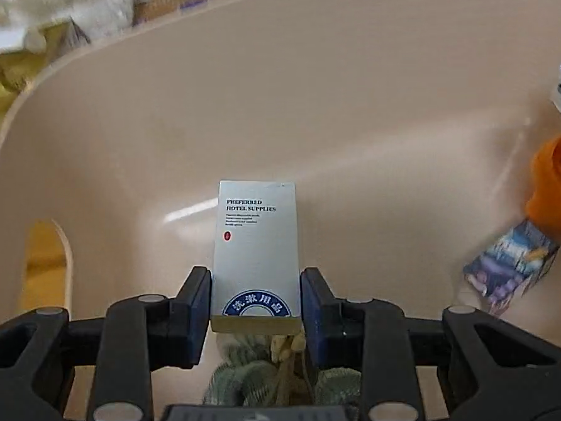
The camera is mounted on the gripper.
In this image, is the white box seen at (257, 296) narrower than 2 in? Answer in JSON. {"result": true}
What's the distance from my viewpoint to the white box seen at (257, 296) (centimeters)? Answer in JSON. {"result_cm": 14.5}
